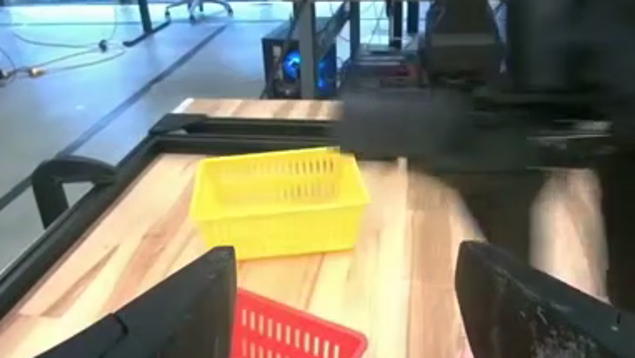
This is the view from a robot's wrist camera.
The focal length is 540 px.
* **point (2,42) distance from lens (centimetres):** 450.5
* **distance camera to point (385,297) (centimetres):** 43.4
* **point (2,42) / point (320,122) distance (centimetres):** 477.6
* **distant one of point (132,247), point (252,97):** point (252,97)
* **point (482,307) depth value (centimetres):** 9.5
